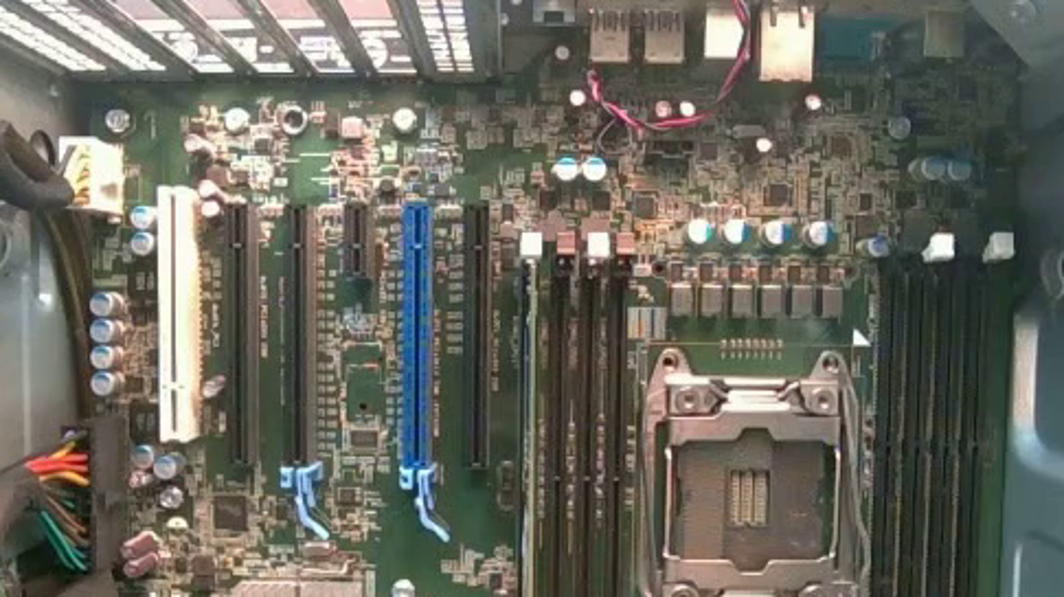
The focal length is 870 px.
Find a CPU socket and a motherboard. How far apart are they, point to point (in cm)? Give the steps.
CPU socket: at (751, 494), depth ≈ 30.6 cm
Motherboard: at (501, 385), depth ≈ 30.6 cm
Difference in the image plane ≈ 9.7 cm
Depth difference = 30.6 - 30.6 = 0.0 cm
Distance = √(difference in the image plane² + depth difference²) = √(9.7² + 0.0²) = 9.7 cm
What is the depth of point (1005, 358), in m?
0.304
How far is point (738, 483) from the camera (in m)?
0.305
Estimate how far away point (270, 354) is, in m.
0.306
